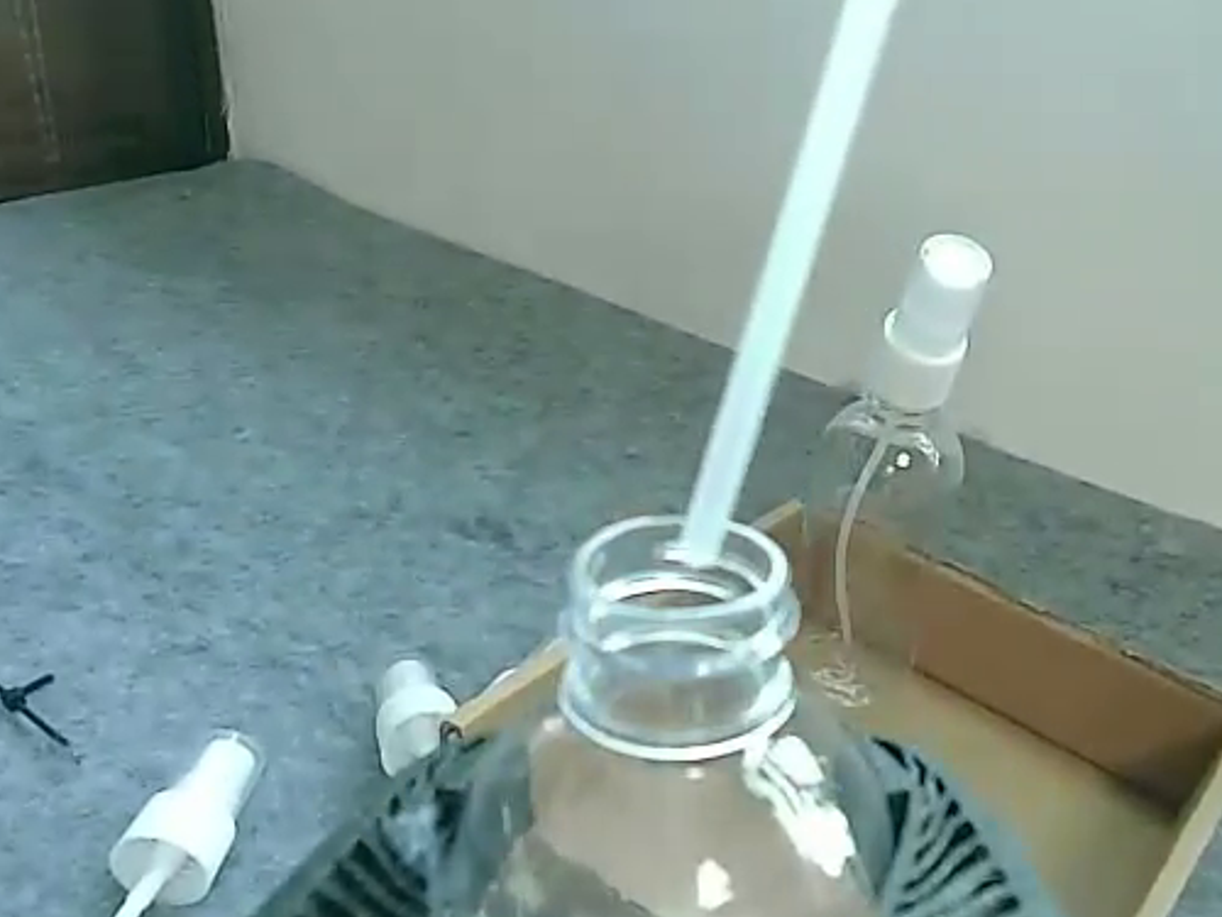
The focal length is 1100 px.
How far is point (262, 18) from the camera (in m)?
0.650
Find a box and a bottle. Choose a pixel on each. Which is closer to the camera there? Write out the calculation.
Box: at (1105, 756), depth ≈ 32.5 cm
Bottle: at (658, 874), depth ≈ 9.5 cm
Compare the depths: 9.5 < 32.5
Answer: bottle
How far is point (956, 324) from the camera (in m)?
0.266
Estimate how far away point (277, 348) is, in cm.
50.3
